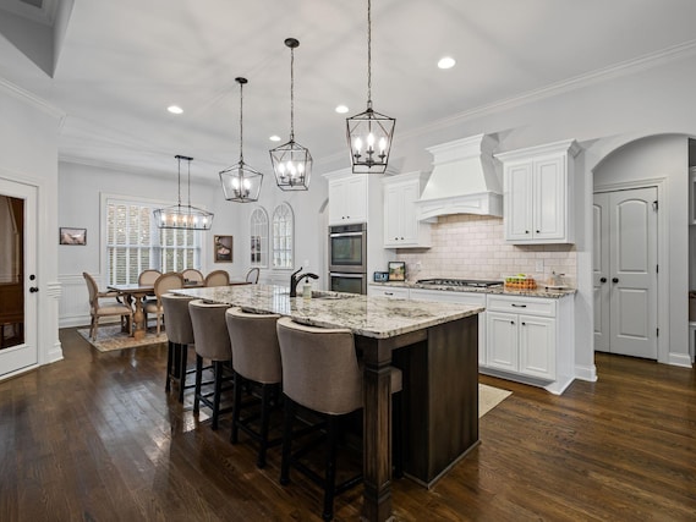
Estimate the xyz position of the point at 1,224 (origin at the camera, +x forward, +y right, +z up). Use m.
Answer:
(3.97, -3.71, 0.39)

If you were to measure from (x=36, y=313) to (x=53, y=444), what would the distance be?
96.1 inches

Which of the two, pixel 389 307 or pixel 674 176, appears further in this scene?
pixel 674 176

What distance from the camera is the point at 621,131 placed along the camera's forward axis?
3554 millimetres

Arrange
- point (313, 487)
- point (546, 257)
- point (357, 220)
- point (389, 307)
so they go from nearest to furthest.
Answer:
point (313, 487) → point (389, 307) → point (546, 257) → point (357, 220)

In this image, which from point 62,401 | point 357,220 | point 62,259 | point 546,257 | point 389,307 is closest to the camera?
point 389,307

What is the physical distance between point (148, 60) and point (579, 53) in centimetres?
389

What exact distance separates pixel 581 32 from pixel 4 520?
192 inches

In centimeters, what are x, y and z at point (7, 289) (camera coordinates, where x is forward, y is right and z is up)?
(402, -369, -31)

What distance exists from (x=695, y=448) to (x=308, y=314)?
2709mm

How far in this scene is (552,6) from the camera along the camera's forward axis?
8.74ft

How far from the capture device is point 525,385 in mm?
3662

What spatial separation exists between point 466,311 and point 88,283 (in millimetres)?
5959

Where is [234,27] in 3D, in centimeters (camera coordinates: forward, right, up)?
(292, -90, 184)

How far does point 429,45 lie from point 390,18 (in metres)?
0.51

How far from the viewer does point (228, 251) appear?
9.13 m

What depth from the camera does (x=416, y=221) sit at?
4851mm

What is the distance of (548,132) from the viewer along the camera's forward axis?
157 inches

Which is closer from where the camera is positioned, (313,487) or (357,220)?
(313,487)

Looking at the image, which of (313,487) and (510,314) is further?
(510,314)

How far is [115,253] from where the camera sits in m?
7.49

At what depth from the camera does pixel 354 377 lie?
1.88m

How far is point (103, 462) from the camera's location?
2325 millimetres
